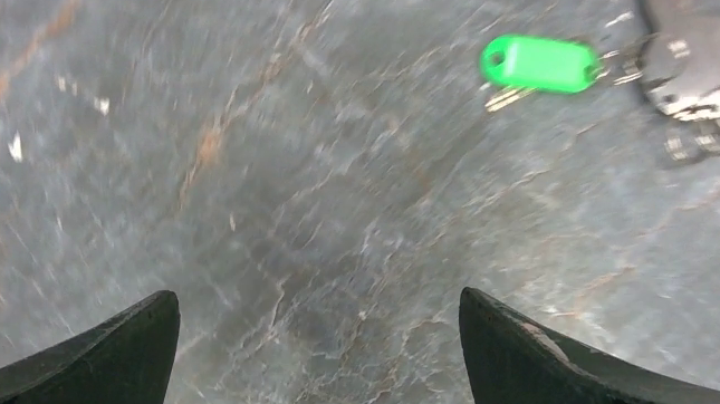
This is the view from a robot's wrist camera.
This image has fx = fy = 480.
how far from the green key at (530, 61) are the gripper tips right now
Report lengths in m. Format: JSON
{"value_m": 0.145}

